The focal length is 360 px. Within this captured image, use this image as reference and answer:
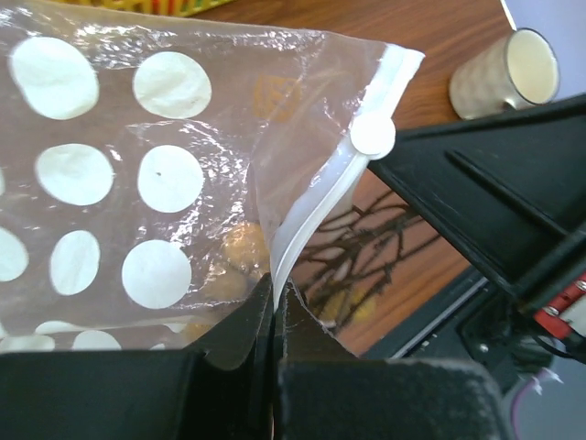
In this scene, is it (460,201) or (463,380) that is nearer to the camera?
(463,380)

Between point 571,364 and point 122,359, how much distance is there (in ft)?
2.079

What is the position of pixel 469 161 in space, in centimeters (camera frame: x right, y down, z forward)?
(6.1, -2.2, 12.7)

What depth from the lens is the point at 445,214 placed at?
13.1 centimetres

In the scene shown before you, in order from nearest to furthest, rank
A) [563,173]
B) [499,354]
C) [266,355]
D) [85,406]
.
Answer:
[85,406] → [266,355] → [563,173] → [499,354]

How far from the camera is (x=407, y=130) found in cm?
13.9

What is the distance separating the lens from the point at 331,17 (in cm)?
40.3

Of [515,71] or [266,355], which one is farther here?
[515,71]

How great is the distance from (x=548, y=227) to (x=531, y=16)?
60.3 centimetres

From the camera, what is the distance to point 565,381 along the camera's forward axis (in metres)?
0.486

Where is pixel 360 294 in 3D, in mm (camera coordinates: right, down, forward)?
(66, 77, 386)

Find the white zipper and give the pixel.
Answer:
[320, 196]

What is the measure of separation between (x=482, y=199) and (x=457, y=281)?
0.350m

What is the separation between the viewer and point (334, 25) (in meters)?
0.404

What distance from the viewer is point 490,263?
0.389 feet

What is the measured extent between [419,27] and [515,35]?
0.373ft

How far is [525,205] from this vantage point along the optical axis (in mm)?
116

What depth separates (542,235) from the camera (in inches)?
4.48
